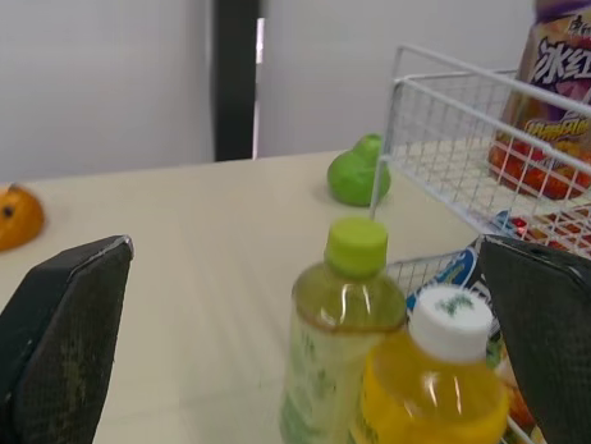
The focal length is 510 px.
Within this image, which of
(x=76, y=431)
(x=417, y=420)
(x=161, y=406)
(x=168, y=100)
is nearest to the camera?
(x=76, y=431)

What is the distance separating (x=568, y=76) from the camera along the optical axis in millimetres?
280

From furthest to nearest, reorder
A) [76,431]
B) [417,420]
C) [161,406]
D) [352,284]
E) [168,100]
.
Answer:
[168,100], [161,406], [352,284], [417,420], [76,431]

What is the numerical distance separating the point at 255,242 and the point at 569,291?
46.5cm

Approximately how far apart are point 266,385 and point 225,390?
0.099 ft

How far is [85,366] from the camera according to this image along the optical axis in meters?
0.074

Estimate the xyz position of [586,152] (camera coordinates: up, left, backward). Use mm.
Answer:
(41, -170, -304)

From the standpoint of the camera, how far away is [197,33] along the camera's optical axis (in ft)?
2.303

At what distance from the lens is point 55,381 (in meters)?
0.064

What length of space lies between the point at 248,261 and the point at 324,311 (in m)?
0.255

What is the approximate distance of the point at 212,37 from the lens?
69.3cm

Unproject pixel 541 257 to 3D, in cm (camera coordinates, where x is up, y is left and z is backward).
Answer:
(-0.6, -4.0, -8.6)

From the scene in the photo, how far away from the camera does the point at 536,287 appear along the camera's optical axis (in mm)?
85

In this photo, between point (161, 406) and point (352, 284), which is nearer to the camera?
point (352, 284)

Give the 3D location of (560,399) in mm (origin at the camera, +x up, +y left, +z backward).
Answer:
(-27, -40, -80)

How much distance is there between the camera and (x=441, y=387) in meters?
0.188

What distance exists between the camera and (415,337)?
199mm

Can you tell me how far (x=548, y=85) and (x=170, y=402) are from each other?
31.3 cm

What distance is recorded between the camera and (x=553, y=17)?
0.881ft

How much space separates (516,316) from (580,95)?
0.243 m

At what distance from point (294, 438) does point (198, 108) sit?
1.823ft

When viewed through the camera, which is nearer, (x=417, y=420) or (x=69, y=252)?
(x=69, y=252)

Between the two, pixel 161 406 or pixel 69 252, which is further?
pixel 161 406
